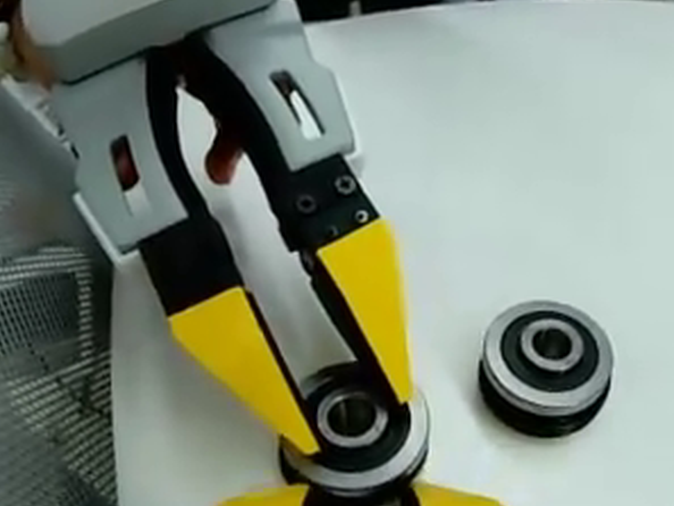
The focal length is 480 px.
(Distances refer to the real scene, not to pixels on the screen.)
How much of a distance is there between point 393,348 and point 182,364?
8.9 cm

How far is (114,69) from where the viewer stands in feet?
0.391

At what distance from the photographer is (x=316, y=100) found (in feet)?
0.433

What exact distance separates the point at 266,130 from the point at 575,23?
524 mm

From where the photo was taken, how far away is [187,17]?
11.7cm

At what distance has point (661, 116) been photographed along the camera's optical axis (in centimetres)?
28.1

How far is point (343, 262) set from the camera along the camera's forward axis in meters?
0.123

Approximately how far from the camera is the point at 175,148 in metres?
0.134

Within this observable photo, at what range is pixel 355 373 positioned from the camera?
135 millimetres

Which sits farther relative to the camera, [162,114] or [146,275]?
[146,275]

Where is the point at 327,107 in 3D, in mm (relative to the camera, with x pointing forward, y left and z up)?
(132, 3, 41)

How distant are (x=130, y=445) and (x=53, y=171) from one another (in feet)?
0.550

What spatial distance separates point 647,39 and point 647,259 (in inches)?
16.68

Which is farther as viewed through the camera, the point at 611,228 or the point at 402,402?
the point at 611,228

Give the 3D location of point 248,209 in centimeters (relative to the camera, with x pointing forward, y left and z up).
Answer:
(23.9, 4.5, 2.2)

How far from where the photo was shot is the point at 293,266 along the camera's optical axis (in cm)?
20.3

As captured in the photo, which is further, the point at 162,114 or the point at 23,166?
the point at 23,166

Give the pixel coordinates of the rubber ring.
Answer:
(405,457)
